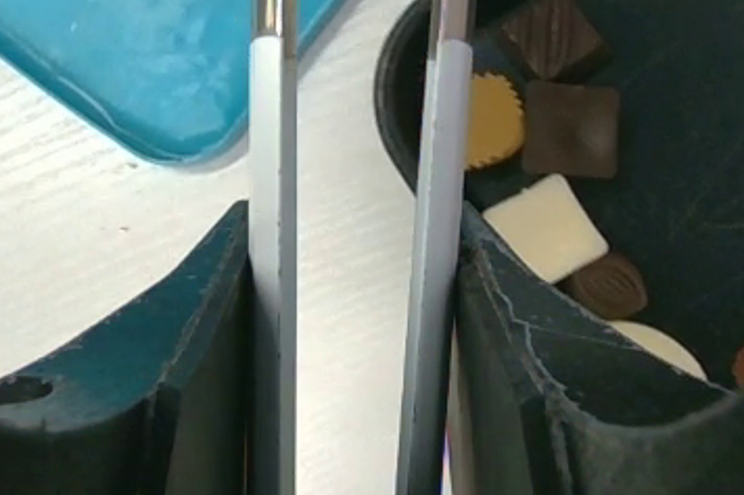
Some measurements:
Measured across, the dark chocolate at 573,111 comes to 1 inch.
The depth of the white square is 10 inches.
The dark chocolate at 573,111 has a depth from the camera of 10 inches.
